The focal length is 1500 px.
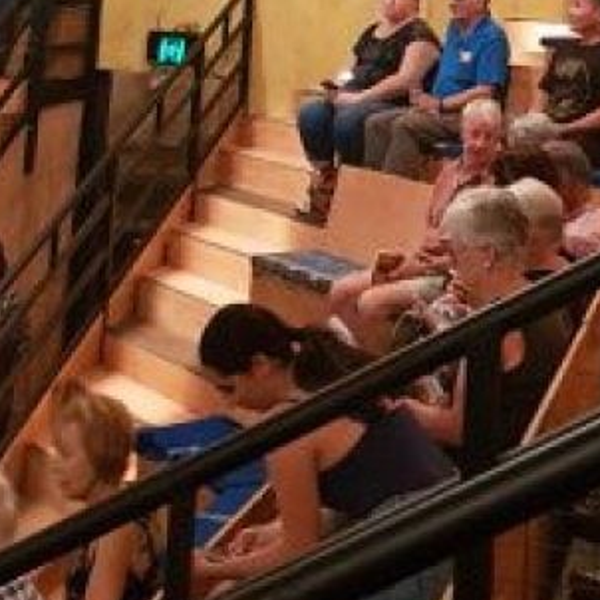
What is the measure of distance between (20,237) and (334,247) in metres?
2.04

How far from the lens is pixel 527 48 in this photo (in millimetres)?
6898

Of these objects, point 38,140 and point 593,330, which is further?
point 38,140

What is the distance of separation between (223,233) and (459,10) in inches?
63.8

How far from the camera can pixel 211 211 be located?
7015 mm

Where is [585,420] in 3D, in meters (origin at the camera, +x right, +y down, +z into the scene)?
(0.20, 0.08, 1.04)

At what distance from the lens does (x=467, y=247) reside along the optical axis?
2.97 m

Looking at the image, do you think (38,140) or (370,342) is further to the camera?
(38,140)

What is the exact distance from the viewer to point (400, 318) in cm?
377

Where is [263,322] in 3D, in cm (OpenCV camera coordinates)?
(-7, 4, 289)

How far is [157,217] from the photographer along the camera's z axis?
705cm

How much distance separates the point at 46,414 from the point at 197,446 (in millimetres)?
1549

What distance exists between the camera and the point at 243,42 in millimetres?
8012

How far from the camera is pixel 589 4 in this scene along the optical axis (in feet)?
17.6

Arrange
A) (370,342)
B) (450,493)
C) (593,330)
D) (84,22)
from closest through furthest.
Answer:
(450,493), (593,330), (370,342), (84,22)

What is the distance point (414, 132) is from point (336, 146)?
1.82ft

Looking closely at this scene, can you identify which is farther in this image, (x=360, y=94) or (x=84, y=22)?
(x=84, y=22)

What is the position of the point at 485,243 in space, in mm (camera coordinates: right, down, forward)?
(369, -112, 2963)

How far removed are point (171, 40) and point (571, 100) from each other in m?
3.09

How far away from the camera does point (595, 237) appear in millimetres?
3820

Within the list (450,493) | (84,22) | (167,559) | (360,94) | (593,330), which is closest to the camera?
(450,493)

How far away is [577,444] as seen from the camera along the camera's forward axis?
0.93m

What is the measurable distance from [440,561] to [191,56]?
638 centimetres
